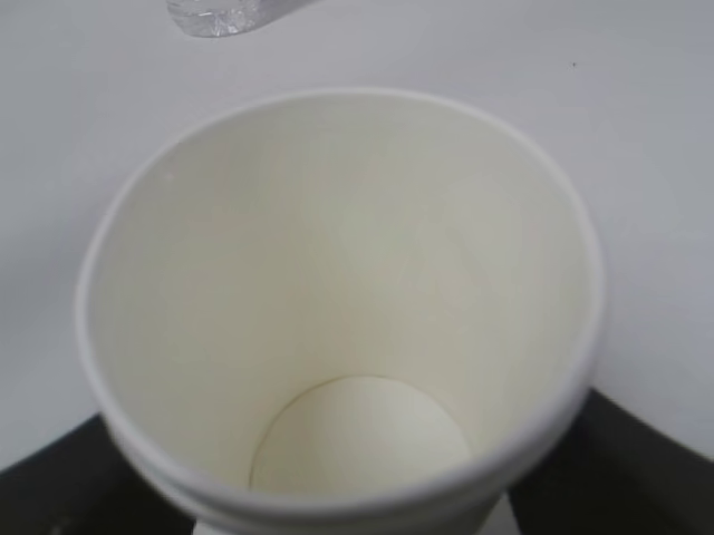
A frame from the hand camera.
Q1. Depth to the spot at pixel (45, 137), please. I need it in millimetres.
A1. It's about 284 mm away.

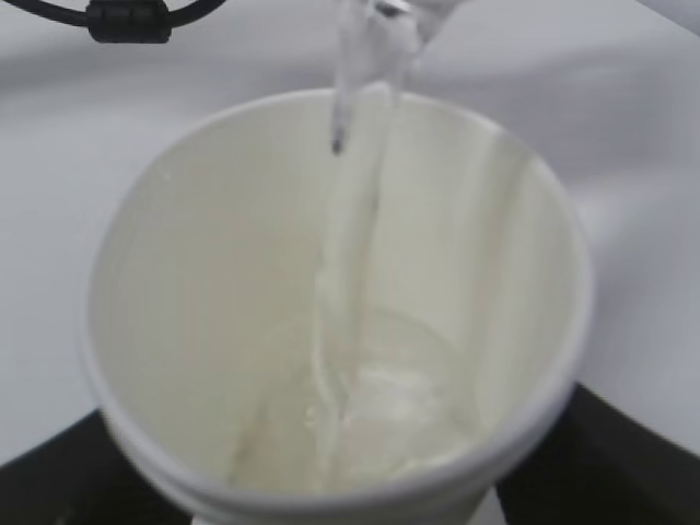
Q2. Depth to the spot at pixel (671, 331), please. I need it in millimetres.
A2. It's about 199 mm away.

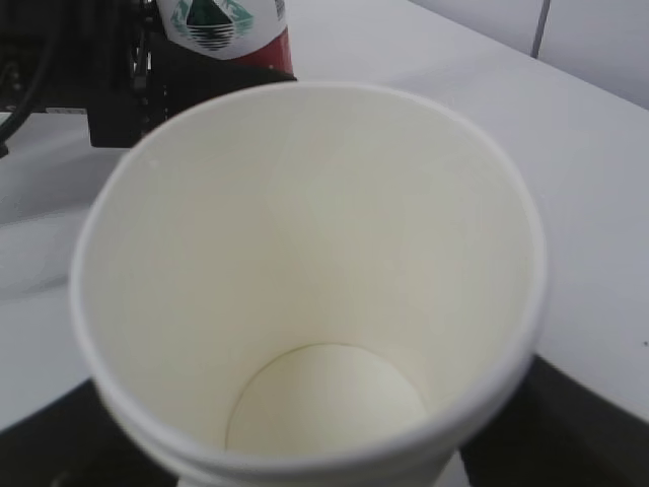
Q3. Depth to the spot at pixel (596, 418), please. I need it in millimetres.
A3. It's about 70 mm away.

